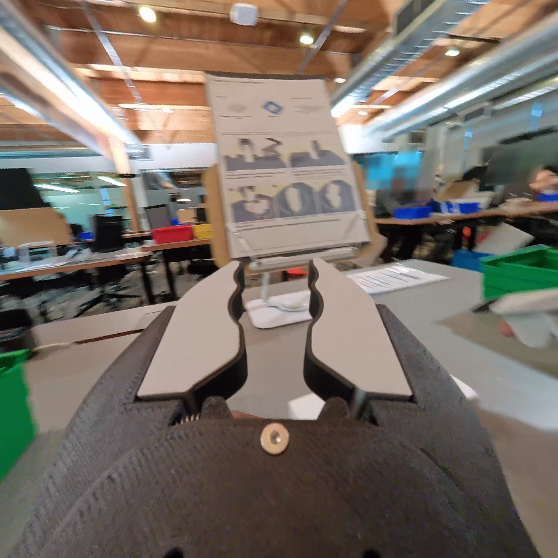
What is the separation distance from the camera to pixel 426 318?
458mm

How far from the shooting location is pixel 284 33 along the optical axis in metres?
3.494

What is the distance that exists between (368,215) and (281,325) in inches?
11.72

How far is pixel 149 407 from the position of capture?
6.0 centimetres

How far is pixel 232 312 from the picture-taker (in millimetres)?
91

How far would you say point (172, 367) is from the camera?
0.069 meters

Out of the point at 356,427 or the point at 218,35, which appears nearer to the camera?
the point at 356,427

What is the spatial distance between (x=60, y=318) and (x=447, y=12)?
4924 mm

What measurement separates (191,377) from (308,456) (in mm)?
37

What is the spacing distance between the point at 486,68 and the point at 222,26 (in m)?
4.313

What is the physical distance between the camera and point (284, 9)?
264.3 centimetres

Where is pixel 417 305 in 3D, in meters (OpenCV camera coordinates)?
(0.309, 0.058, 0.521)

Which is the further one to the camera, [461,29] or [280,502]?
[461,29]

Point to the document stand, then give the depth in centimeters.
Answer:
(286,169), 48.3 centimeters

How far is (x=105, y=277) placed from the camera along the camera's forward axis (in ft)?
5.282

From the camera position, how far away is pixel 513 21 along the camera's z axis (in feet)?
11.502

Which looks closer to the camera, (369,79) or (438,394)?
(438,394)

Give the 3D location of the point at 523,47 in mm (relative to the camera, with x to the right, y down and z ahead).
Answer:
(3586, -3390, 3429)
